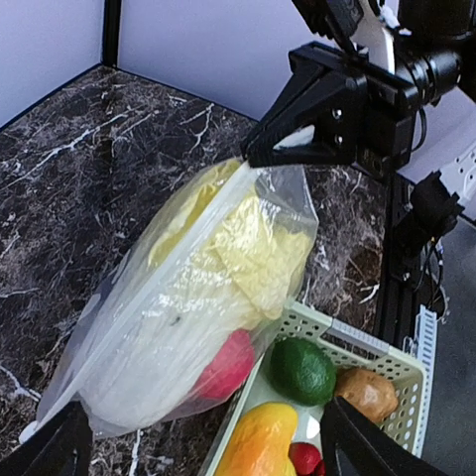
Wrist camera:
How far forward must the end effector still travel before its fingertips come level with the bag near <164, 347>? No need to be exact. Reply in plain English.
Answer:
Close to 93 mm.
Does aligning the hand with the bag near <164, 347> involve moving right? (Y/N)
Answer:
N.
